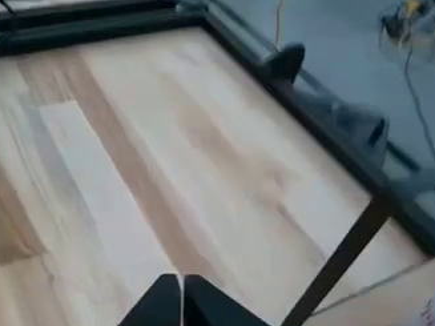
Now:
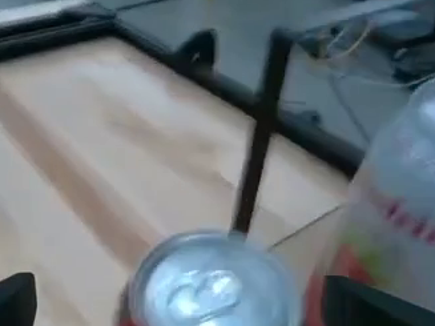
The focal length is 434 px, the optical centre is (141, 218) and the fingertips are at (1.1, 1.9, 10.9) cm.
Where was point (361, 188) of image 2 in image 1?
[425, 322]
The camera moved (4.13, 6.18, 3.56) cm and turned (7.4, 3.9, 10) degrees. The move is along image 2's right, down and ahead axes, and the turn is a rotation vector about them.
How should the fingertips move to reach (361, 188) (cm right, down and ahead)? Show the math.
Match in image 1: (425, 322)
Lens distortion: small
With the camera's turn undone = (425, 322) rotated by (-7.4, -3.9, -10) degrees = (411, 329)
Shift in y = 329 - 188 = 141 px
Pixels from centre = 329 - 218 = 111 px
Depth = (focal length * move down - pixels from centre * move ahead) / shift = (434 * 6.18 - 111 * 3.56) / 141 = (2682.12 - 395.16) / 141 = 2286.96 / 141 = 16.2 cm
Right of the camera = (x - centre x) * depth / focal length = (361 - 141) * 16.2 / 434 = 8.2 cm
Down from the camera = (y - centre y) * depth / focal length = (188 - 218) * 16.2 / 434 = -1.1 cm
Offset = (right, down, depth) - fingertips = (8.2, -1.1, 16.2) - (1.1, 1.9, 10.9) = (7.1, -3.0, 5.3) cm
Between the fingers? no
